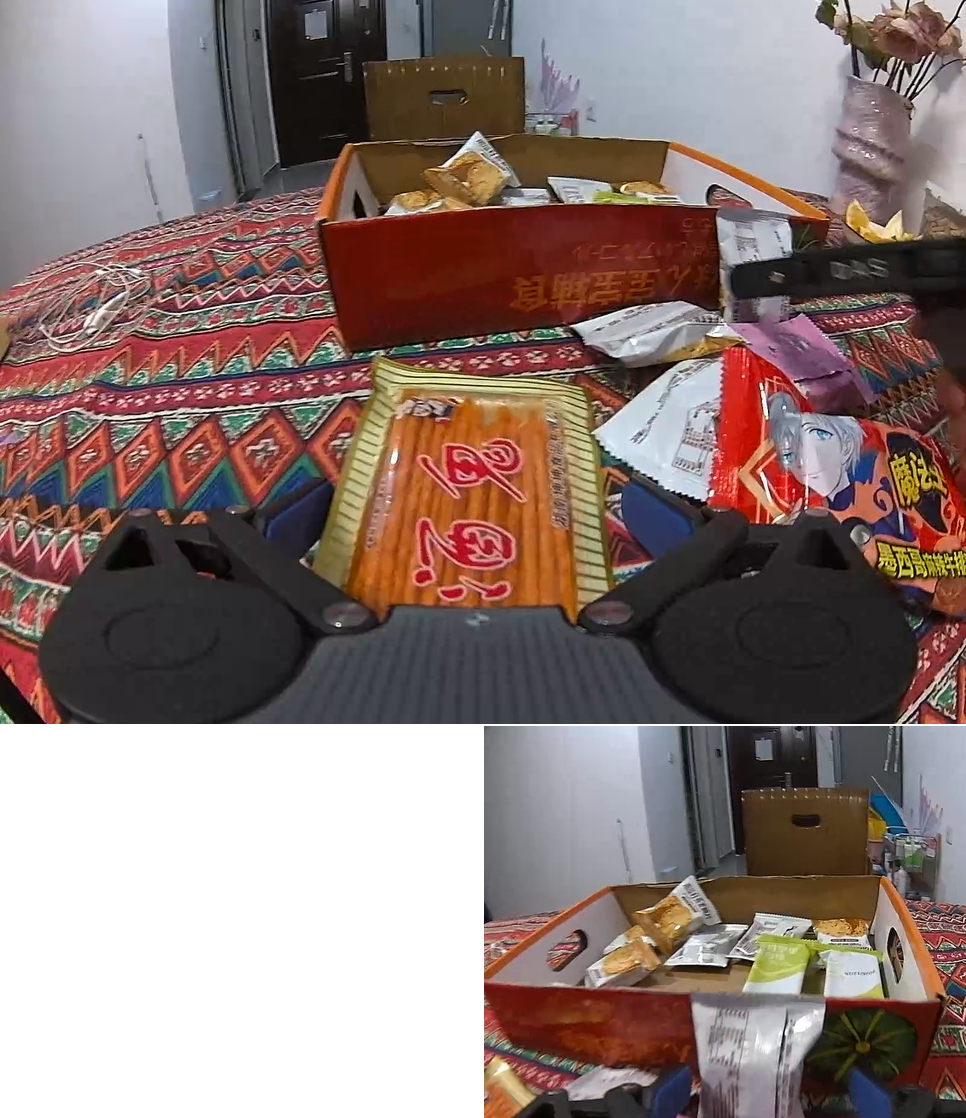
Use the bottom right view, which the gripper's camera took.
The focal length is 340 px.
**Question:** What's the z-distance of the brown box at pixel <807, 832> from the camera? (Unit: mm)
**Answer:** 1020 millimetres.

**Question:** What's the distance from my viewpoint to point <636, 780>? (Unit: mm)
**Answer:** 2548 millimetres.

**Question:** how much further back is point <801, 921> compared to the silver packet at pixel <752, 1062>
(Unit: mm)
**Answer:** 216 millimetres.

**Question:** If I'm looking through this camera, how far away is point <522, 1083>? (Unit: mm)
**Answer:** 206 millimetres.

